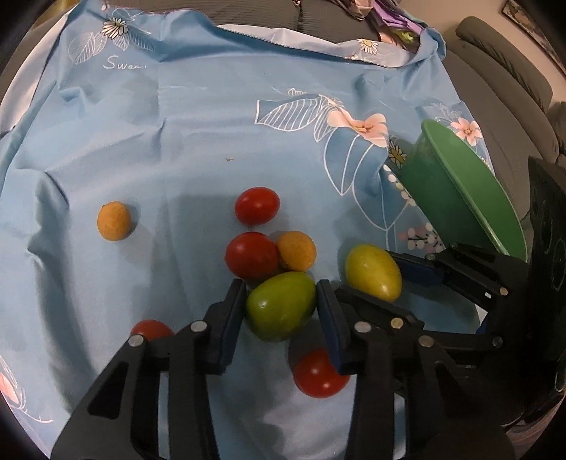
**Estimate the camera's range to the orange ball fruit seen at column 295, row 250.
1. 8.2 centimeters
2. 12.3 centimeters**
2

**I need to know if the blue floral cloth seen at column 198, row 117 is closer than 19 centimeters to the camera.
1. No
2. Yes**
2

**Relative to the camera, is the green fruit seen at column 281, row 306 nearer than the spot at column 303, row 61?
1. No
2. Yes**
2

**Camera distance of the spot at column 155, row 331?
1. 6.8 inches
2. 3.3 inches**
2

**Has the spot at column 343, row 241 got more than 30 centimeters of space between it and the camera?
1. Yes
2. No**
2

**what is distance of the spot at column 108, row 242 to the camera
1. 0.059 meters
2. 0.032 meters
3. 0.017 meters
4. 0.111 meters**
4

